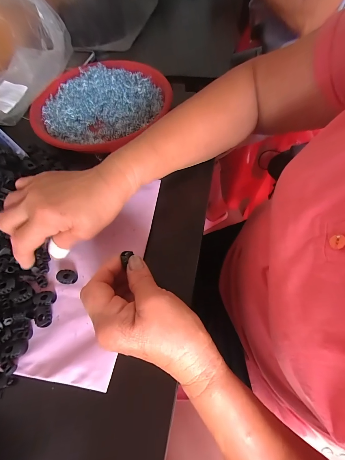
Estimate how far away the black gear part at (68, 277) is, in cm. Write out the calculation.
Edges: (55, 276), (78, 276)
Physical size ≈ 2.6 cm
Size in pixels = 78 - 55 = 23 px
Focal length ≈ 230 px
Depth = focal length * physical size / size in pixels = 230 * 2.6 / 23 = 26.0 cm
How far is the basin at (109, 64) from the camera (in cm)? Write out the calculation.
Edges: (30, 106), (171, 106)
Physical size ≈ 24.2 cm
Size in pixels = 171 - 30 = 141 px
Depth = focal length * physical size / size in pixels = 230 * 24.2 / 141 = 39.5 cm
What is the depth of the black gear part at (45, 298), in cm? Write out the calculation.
Edges: (33, 298), (56, 298)
Physical size ≈ 2.6 cm
Size in pixels = 56 - 33 = 23 px
Depth = focal length * physical size / size in pixels = 230 * 2.6 / 23 = 26.0 cm
